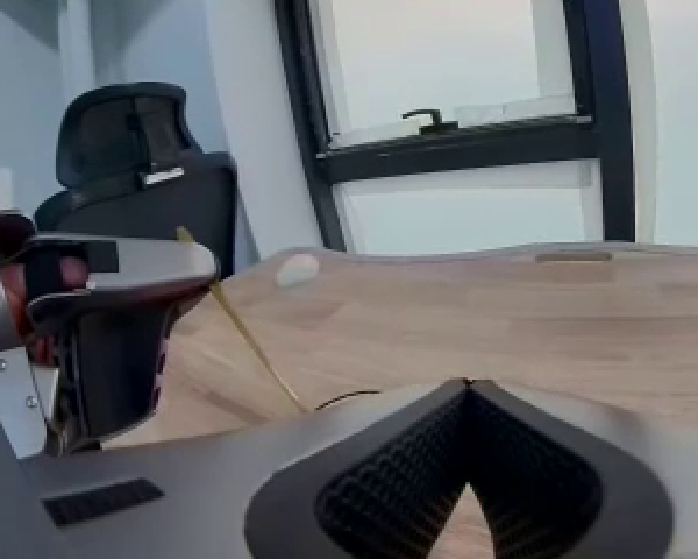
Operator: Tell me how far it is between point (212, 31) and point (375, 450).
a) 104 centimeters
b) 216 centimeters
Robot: a
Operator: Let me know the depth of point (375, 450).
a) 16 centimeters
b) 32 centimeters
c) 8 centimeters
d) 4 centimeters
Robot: c
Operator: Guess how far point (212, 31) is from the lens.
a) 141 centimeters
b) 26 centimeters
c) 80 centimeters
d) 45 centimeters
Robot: c
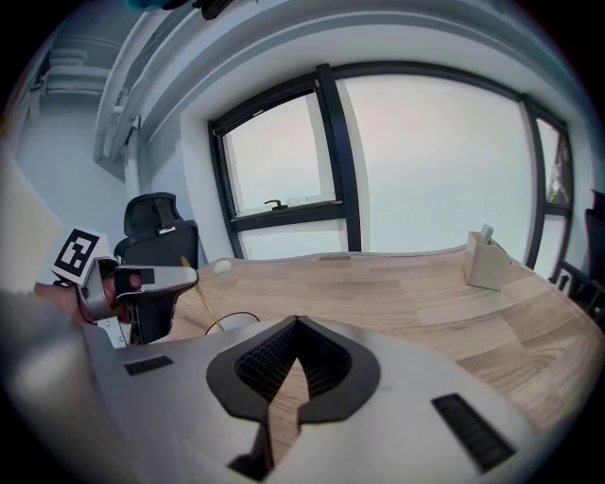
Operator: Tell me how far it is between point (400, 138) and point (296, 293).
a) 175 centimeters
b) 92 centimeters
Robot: b
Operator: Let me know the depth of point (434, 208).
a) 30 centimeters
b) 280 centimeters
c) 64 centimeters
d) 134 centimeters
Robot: c
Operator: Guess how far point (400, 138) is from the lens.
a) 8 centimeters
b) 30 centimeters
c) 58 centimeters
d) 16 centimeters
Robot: c
